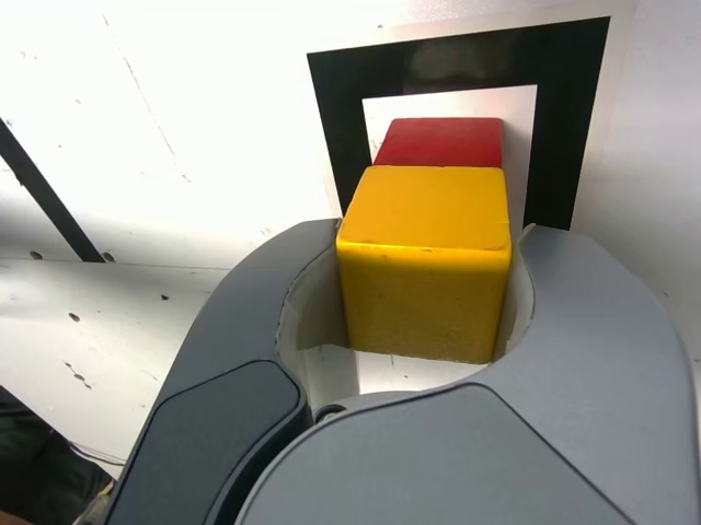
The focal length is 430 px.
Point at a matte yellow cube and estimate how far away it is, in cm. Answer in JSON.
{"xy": [424, 237], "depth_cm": 9.8}
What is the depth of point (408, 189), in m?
0.113
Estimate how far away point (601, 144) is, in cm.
15.1
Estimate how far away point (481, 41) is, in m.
0.138
